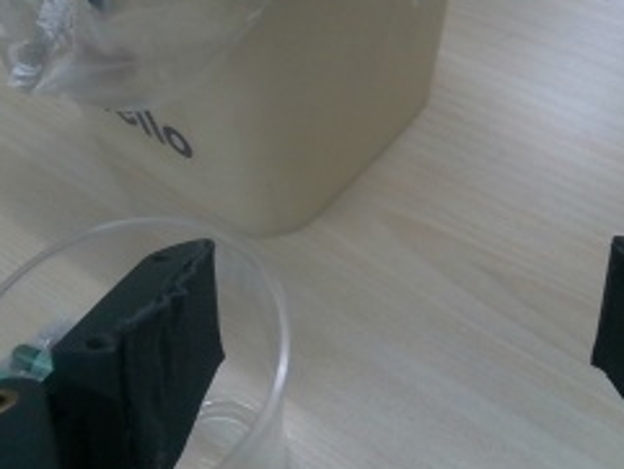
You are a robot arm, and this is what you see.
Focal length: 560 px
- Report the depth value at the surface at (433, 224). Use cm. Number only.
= 25.0
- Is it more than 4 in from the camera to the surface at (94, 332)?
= no
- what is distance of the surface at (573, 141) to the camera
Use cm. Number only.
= 27.5
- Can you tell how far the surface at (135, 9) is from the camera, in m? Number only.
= 0.163
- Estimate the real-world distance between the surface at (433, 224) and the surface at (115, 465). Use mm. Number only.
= 198
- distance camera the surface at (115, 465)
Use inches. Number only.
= 2.8
